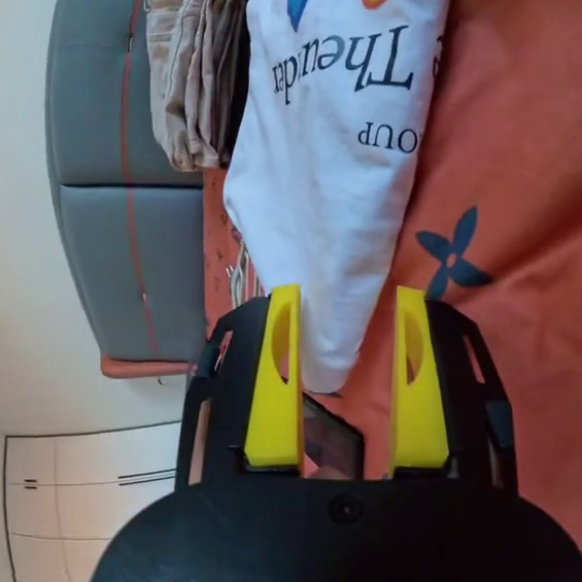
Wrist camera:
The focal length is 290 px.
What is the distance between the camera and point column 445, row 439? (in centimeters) 6.1 centimeters
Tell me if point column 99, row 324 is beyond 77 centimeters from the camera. Yes
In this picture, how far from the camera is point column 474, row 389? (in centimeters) 7.0 centimeters
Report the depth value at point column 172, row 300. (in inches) 49.7 inches
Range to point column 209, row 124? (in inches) 17.1 inches
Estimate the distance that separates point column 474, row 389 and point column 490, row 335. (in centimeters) 5.1 centimeters
